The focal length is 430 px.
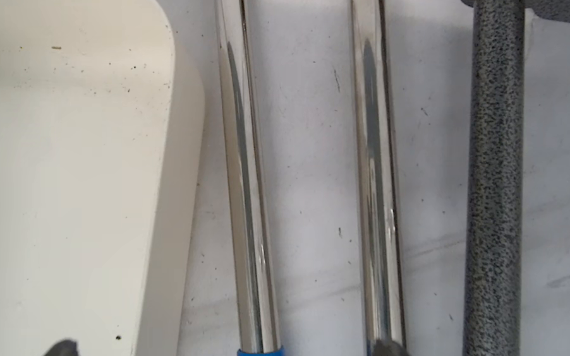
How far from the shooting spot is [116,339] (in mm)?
266

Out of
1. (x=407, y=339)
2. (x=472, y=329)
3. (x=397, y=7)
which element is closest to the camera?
(x=472, y=329)

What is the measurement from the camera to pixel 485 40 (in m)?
0.223

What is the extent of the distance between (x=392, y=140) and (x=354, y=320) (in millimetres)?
94

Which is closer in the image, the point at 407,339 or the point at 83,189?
the point at 407,339

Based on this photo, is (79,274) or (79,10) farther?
(79,274)

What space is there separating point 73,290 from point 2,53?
7.13 inches

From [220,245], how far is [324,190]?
0.071 m

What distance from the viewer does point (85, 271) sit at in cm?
27.3

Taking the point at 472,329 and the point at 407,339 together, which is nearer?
the point at 472,329

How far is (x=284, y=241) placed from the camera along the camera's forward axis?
0.859 feet

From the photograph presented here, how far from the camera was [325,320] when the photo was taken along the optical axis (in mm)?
252

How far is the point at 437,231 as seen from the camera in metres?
0.250

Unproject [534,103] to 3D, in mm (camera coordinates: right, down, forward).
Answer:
(135, -40, 250)

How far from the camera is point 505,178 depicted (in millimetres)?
215

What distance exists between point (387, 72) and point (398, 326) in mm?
123

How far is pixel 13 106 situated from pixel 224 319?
0.716ft

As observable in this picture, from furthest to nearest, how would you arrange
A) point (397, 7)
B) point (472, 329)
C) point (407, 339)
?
point (397, 7) > point (407, 339) > point (472, 329)

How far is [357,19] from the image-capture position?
24.7cm

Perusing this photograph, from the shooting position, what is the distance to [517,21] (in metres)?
0.220

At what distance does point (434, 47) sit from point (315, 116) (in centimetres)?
8.1

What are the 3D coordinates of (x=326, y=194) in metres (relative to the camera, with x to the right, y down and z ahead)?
(0.023, 0.008, 0.262)

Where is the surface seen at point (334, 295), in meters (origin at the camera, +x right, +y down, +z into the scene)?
(0.026, 0.059, 0.253)
